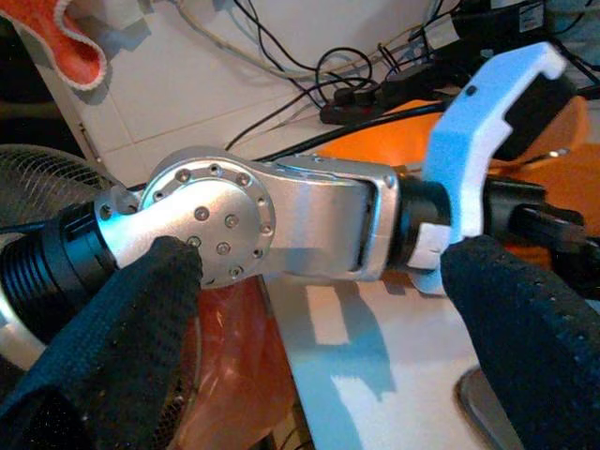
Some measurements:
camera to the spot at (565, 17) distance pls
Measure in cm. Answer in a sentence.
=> The camera is separated from the spot at (565, 17) by 53 centimetres.
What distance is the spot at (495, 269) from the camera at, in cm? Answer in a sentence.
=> Relative to the camera, the spot at (495, 269) sits at a depth of 8 centimetres.
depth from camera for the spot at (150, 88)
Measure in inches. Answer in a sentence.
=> The camera is separated from the spot at (150, 88) by 27 inches.
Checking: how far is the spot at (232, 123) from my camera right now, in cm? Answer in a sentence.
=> Looking through the camera, the spot at (232, 123) is about 75 centimetres away.
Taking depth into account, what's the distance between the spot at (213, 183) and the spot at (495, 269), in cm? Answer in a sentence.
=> The spot at (213, 183) and the spot at (495, 269) are 11 centimetres apart.
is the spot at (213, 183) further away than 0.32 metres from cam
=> no
